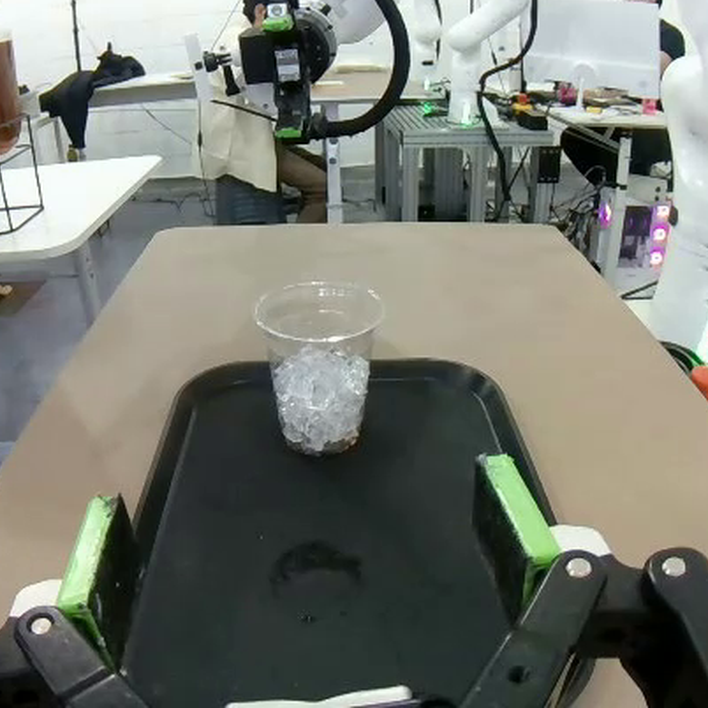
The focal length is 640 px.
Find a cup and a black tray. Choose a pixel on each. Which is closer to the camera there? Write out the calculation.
Cup: pixel (309, 319), depth ≈ 46.1 cm
Black tray: pixel (309, 576), depth ≈ 35.6 cm
Depths: 35.6 < 46.1
Closer: black tray
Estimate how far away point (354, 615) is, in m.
0.33
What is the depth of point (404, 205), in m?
2.30
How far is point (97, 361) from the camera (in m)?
0.60
